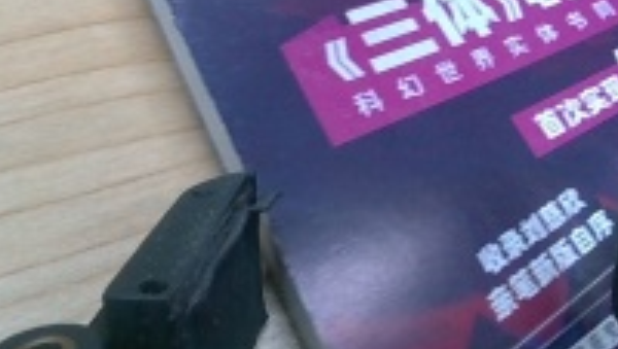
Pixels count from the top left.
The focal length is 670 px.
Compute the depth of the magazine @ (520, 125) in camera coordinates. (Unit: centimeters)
12.6 centimeters

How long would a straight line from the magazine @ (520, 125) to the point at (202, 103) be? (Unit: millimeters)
60 millimeters

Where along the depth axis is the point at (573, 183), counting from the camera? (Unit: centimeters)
12.1 centimeters

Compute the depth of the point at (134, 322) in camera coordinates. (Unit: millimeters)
67 millimeters

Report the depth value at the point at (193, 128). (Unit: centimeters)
12.7 centimeters

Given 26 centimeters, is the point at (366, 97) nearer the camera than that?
yep

